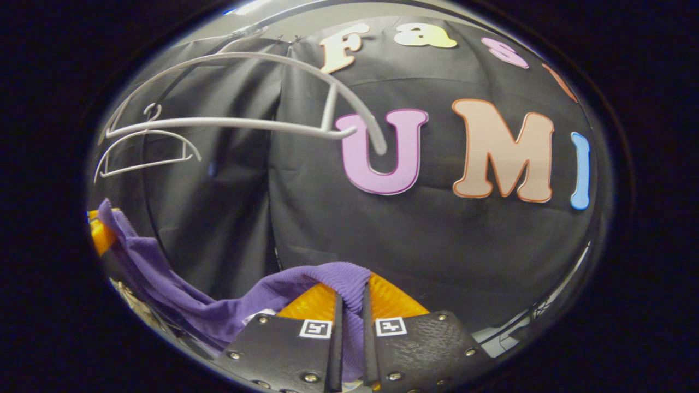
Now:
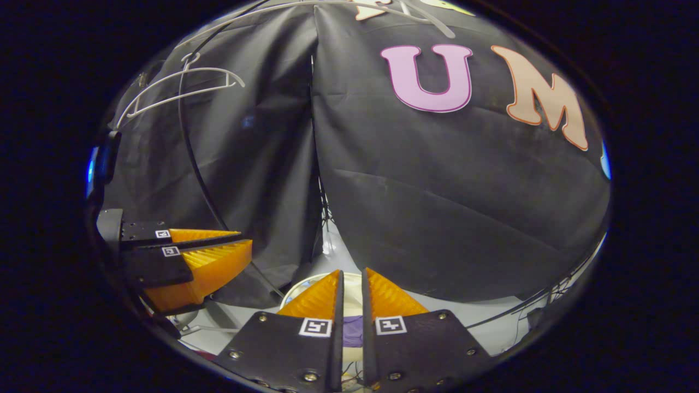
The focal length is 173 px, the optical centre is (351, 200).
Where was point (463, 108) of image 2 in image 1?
[409, 189]
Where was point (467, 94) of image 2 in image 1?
[414, 174]
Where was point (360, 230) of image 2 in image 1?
hidden
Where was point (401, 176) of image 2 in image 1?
[350, 254]
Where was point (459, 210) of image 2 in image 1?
[408, 281]
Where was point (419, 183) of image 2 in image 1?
[367, 260]
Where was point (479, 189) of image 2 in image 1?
[426, 263]
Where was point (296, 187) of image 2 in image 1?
[253, 257]
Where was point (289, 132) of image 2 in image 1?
[246, 205]
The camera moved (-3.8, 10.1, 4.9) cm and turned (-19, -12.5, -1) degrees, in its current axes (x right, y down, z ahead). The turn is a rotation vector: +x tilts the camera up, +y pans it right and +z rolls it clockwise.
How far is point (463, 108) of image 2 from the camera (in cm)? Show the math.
Same point in image 1: (409, 189)
Lens distortion: too large to triangulate
Depth by eye ≈ 32.2 cm
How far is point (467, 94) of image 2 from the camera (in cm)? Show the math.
Same point in image 1: (414, 174)
Lens distortion: too large to triangulate
Depth by eye ≈ 29.2 cm
